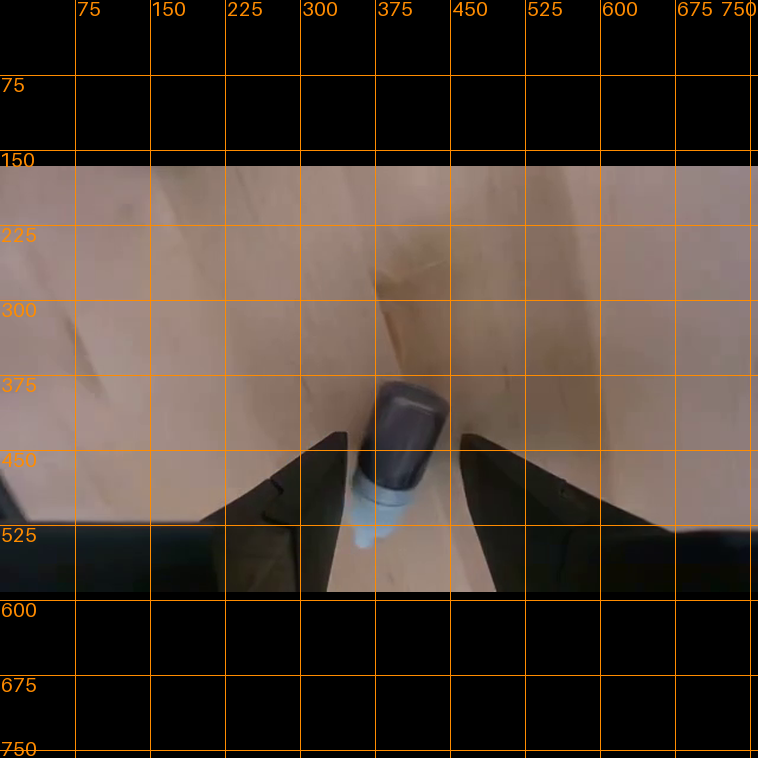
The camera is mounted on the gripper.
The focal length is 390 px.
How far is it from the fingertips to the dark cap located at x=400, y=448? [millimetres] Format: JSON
{"answer_mm": 13}
